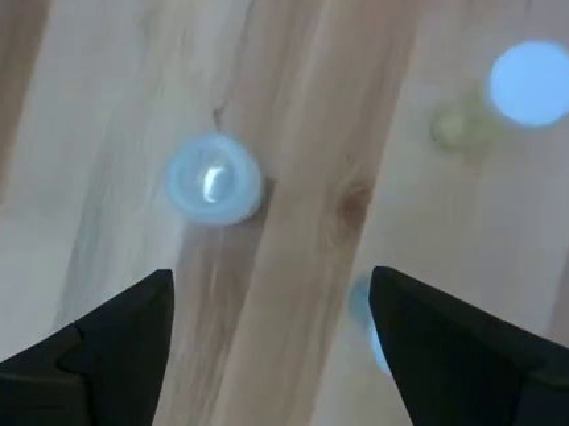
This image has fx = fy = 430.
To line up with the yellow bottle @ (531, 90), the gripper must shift right.
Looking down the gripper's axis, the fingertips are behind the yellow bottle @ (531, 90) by 0.038 m.
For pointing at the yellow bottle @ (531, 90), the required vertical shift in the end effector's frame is up.
